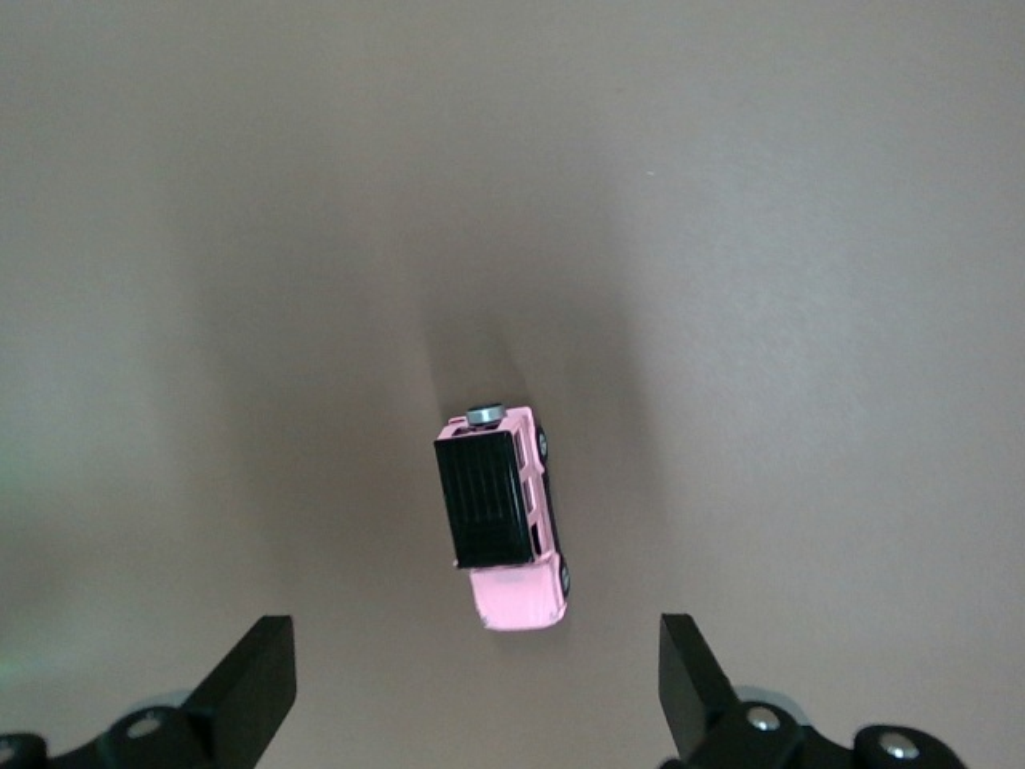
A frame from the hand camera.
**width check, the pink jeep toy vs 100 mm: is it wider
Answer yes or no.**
No.

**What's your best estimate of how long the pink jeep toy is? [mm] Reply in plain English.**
It's 125 mm long.

